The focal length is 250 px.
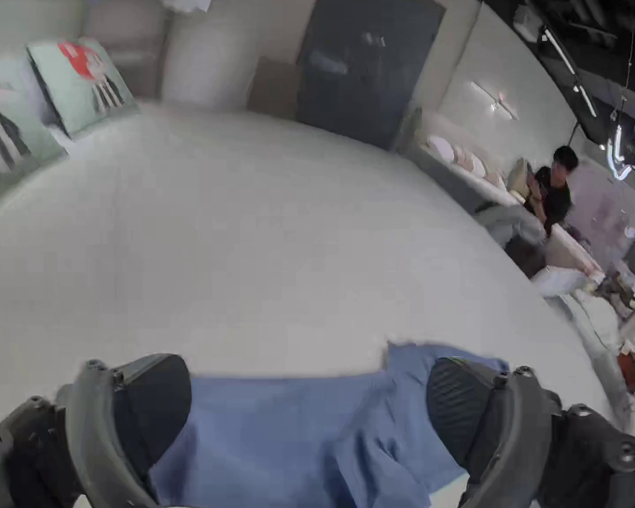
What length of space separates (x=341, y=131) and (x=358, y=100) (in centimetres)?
42.1

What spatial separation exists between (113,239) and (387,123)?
3127mm

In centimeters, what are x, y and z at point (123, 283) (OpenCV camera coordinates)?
(-22.9, 3.8, 23.7)

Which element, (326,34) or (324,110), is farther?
(324,110)

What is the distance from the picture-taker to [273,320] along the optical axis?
0.280m

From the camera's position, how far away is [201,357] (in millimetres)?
216

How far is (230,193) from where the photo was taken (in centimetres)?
45.7

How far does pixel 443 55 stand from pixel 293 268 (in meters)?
3.396

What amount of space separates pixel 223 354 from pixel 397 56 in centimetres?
318.6

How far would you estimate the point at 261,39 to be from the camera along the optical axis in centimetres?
182.1

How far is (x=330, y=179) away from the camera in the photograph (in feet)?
2.214

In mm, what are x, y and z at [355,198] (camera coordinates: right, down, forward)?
(99, -141, 626)

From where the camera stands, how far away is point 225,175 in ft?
1.670

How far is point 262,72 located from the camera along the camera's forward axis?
1518mm

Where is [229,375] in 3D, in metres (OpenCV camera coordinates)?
(-0.083, 0.117, 0.214)

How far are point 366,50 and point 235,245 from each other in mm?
2865

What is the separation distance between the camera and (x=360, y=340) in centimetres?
29.7

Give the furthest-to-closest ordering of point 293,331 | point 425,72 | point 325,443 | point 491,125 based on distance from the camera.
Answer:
1. point 491,125
2. point 425,72
3. point 293,331
4. point 325,443

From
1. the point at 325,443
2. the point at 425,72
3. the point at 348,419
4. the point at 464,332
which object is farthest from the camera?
the point at 425,72

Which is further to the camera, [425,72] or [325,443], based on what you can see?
[425,72]

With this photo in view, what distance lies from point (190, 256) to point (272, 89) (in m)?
1.799

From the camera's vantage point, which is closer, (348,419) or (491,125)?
(348,419)

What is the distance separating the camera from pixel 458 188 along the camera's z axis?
2.034 m
